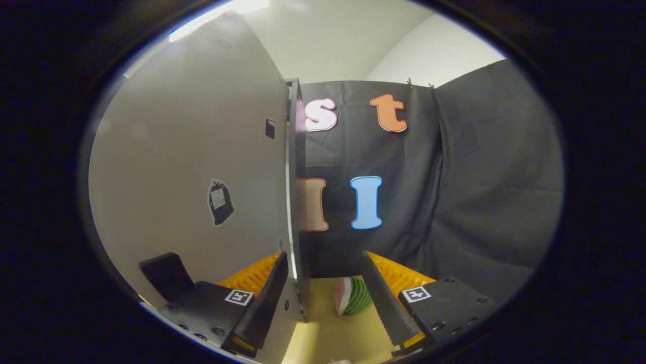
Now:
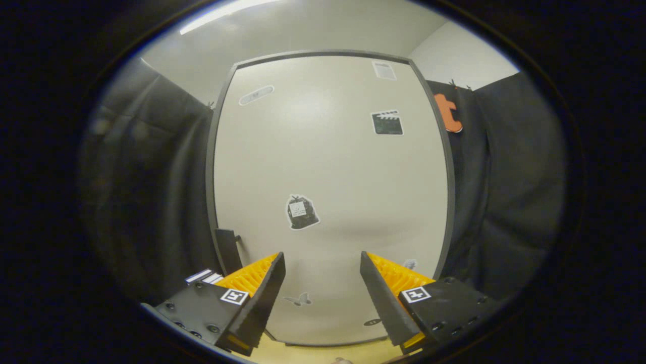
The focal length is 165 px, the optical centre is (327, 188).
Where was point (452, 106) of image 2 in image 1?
[399, 105]
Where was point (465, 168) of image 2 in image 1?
[405, 167]
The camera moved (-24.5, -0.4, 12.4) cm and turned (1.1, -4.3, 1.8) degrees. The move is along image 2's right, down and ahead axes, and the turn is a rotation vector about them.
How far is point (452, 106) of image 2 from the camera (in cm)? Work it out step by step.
In image 1: (399, 105)
Lens distortion: too large to triangulate
Depth ≈ 59.2 cm
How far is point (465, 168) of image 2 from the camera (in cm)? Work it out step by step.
In image 1: (405, 167)
Lens distortion: too large to triangulate
Depth ≈ 61.6 cm
